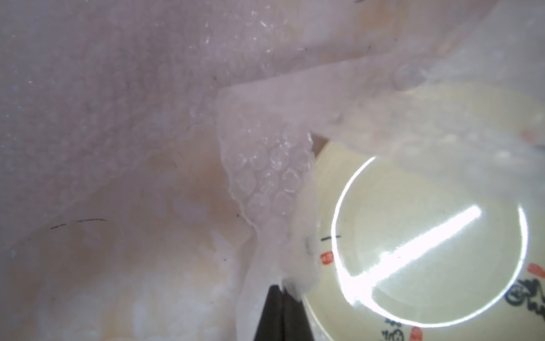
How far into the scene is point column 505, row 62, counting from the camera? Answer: ~4.2 in.
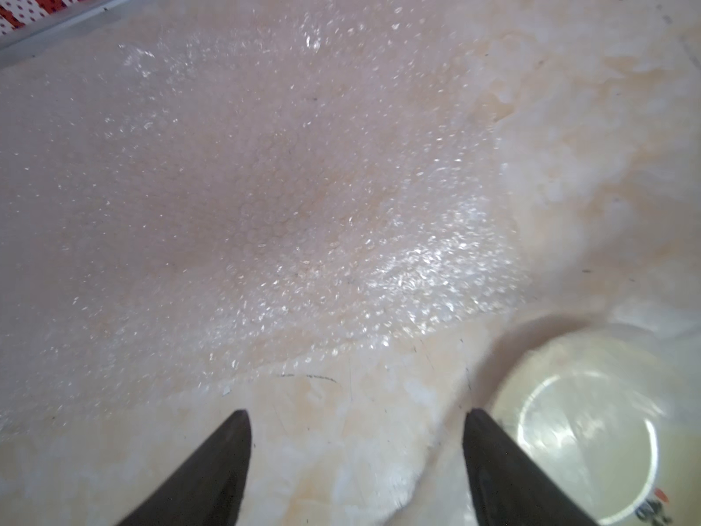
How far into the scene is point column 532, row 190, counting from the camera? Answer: ~9.0 in.
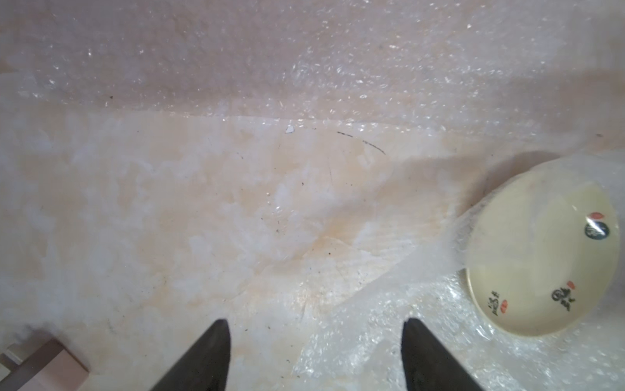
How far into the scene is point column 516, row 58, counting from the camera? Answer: ~8.8 in.
